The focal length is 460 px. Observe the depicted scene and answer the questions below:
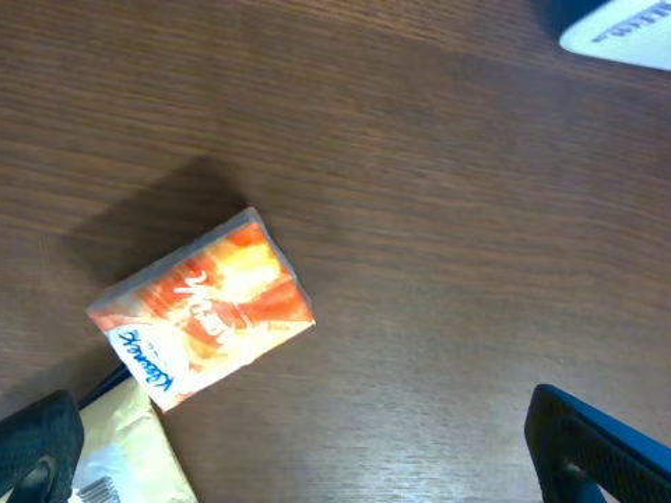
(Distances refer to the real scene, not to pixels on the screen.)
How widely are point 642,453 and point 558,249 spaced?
17.5cm

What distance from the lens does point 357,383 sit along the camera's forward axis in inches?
8.81

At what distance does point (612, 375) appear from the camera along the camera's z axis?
25.4 cm

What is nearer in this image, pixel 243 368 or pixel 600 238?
pixel 243 368

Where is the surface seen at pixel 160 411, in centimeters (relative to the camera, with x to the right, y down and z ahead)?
(-8.2, 7.5, 20.7)

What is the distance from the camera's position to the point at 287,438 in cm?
22.3

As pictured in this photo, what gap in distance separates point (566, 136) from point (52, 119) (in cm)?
22.5

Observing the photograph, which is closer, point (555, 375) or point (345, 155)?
point (345, 155)

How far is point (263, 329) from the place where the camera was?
18.0 centimetres

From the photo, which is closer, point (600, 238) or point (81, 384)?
point (81, 384)

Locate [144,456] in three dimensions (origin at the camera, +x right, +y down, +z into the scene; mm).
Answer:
(-81, 86, 185)

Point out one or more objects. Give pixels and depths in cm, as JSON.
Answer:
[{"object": "orange packet", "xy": [203, 308], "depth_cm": 17.0}, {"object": "worktop", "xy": [489, 210], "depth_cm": 21.8}]

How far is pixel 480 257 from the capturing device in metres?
0.22

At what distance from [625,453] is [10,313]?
0.22 metres

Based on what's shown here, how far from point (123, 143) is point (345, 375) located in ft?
0.48

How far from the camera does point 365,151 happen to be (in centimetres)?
20.1

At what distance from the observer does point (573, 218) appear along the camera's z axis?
22.8cm

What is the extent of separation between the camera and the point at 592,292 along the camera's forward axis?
0.786 ft
